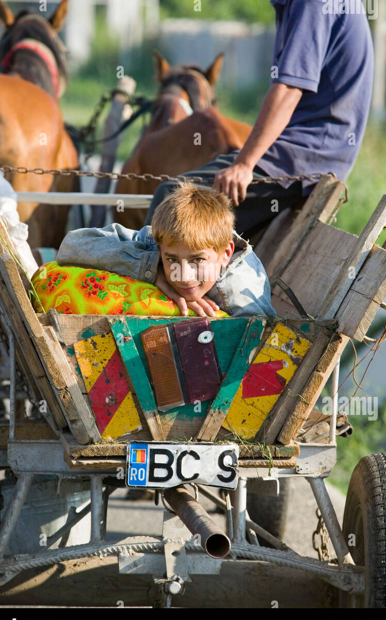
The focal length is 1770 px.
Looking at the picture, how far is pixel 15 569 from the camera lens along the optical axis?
640cm

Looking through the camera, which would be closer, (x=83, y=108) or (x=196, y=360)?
(x=196, y=360)

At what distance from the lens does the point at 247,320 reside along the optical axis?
6074 mm

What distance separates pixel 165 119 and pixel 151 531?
19.0 feet

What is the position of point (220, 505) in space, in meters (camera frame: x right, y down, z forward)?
(0.13, 0.92, 8.33)

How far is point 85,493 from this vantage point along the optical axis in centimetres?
856

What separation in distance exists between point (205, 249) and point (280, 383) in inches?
21.4

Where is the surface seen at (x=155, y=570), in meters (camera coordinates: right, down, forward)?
(-0.13, 0.90, 6.09)

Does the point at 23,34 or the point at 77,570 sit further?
the point at 23,34

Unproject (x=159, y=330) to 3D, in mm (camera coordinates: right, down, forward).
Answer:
(-113, 69, 6013)

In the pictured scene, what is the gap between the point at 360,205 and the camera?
29.6 metres

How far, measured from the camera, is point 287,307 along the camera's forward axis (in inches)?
309

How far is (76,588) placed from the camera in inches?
269

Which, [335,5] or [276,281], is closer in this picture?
[276,281]

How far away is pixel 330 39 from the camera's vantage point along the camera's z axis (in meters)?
8.55

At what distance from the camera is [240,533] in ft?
21.1

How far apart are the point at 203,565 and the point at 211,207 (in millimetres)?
1292

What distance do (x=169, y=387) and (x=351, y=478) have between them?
1373 millimetres

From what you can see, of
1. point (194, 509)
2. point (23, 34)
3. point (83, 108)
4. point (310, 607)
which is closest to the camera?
point (194, 509)

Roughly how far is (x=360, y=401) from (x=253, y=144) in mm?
6854

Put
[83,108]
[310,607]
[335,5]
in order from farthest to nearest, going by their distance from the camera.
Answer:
[83,108], [335,5], [310,607]

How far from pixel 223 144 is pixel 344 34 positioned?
10.6 feet

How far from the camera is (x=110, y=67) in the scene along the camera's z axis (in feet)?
246
